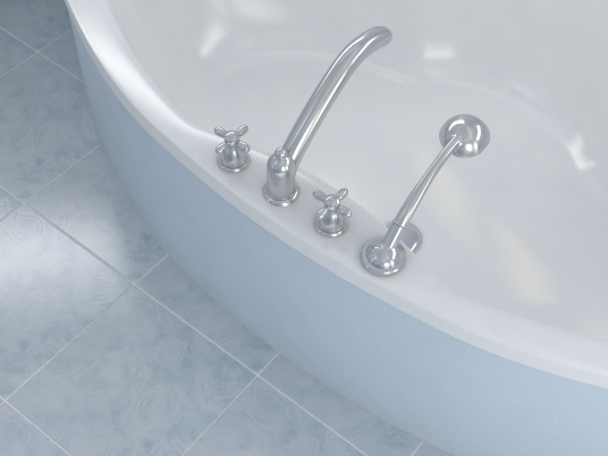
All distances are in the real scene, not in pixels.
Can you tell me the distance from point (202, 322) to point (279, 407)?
0.80 feet

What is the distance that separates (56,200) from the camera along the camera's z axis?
224cm

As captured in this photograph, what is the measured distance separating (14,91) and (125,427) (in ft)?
3.05

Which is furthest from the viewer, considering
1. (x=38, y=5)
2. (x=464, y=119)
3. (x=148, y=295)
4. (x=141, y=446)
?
(x=38, y=5)

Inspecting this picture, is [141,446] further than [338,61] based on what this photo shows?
Yes

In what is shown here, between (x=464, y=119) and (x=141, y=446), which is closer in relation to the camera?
(x=464, y=119)

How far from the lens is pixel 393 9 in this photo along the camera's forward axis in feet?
7.87

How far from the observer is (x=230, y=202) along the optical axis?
67.6 inches

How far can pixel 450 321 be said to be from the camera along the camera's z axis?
1.54 m

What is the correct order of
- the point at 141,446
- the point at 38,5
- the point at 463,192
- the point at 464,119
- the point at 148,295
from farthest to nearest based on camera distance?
the point at 38,5 → the point at 463,192 → the point at 148,295 → the point at 141,446 → the point at 464,119

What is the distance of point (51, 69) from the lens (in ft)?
8.12

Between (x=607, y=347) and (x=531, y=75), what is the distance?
3.35 feet

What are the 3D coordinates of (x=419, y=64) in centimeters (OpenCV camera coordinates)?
(28, -40, 243)

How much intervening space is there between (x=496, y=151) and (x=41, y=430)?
1.14 metres

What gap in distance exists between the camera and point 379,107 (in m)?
2.38

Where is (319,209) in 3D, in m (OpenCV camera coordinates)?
(0.03, -0.03, 1.67)

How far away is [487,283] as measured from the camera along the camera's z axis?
2.09 meters

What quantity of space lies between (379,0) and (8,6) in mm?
955

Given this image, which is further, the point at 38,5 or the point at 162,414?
the point at 38,5

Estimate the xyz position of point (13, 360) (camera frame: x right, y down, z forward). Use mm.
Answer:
(-558, 253, 2007)

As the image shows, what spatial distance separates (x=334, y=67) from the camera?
5.27ft

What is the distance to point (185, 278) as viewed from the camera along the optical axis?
6.96 ft

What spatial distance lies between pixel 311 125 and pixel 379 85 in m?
0.85
